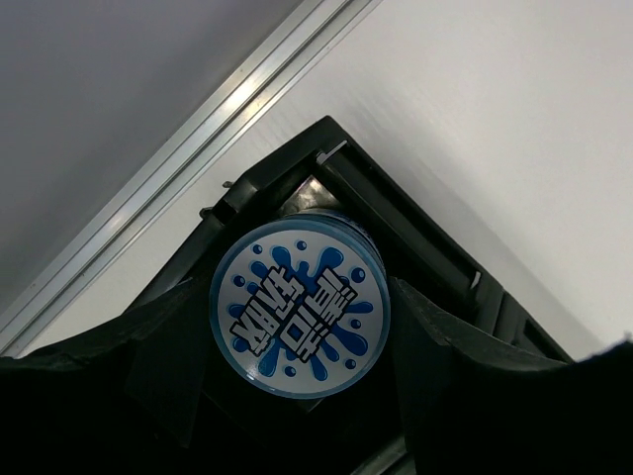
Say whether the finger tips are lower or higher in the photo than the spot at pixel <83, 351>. higher
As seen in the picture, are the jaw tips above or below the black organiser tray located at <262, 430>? above
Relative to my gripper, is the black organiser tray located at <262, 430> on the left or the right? left
